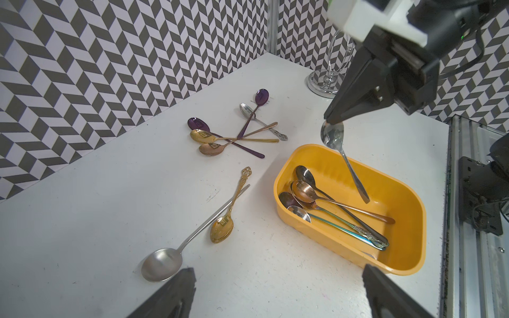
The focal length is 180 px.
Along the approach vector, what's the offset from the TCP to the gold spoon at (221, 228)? 166 mm
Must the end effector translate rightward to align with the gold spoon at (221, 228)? nope
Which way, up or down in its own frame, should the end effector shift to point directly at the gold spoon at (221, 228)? down
